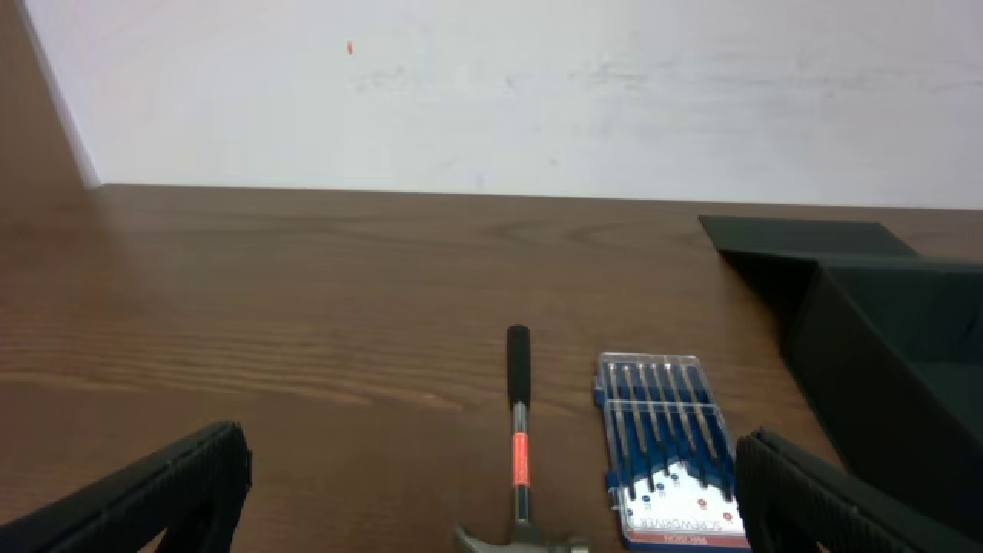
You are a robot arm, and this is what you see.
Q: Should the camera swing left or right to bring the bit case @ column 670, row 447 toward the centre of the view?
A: Right
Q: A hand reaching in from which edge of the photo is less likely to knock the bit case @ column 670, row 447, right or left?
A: Left
